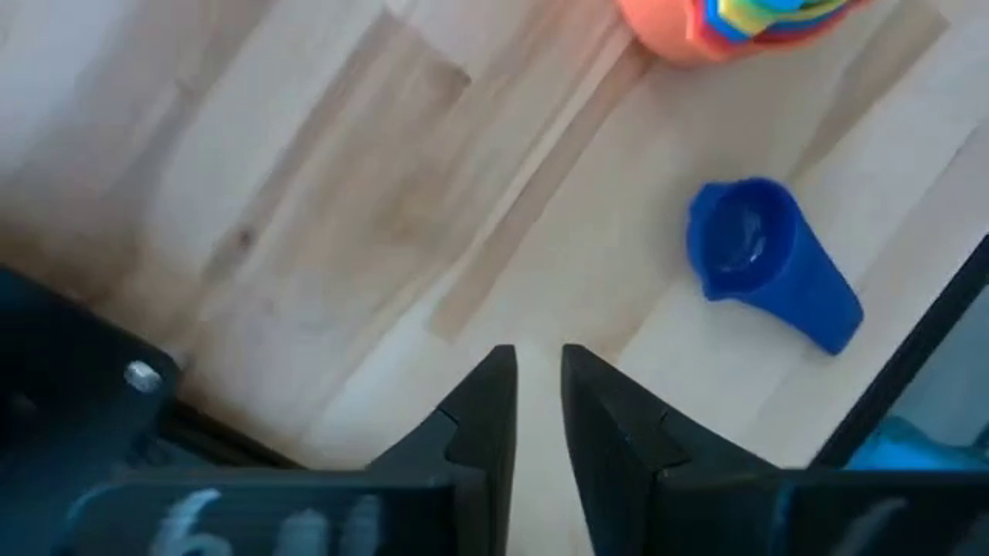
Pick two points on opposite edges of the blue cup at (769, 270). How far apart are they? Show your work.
Actual size: about 5.3 cm
Edges: (724, 299), (816, 240)
Size in pixels = sqrt((816 - 724)^2 + (299 - 240)^2) = 109 px
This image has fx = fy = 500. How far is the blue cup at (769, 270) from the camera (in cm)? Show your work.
Depth = focal length * actual size / size in pixels = 500 * 5.3 / 109 = 24.3 cm
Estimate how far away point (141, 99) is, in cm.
18.6
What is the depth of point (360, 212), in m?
0.21
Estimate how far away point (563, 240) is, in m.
0.23
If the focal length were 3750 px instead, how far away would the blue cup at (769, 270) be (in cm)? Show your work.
Depth = focal length * actual size / size in pixels = 3750 * 5.3 / 109 = 182.3 cm
